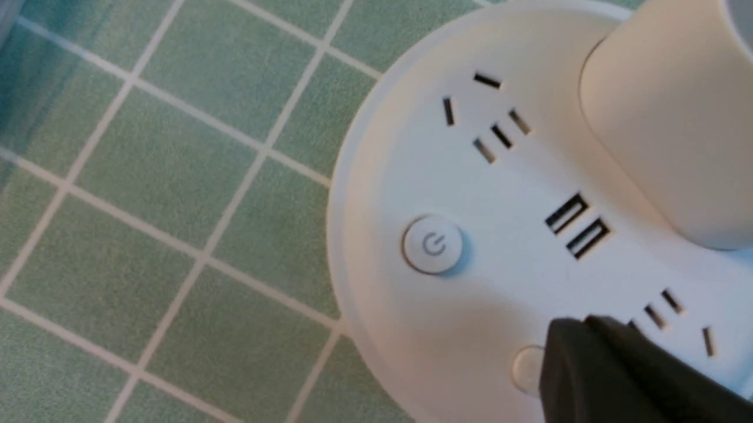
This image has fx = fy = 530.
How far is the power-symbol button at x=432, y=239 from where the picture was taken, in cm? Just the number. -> 13.8
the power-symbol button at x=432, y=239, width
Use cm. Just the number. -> 1.6
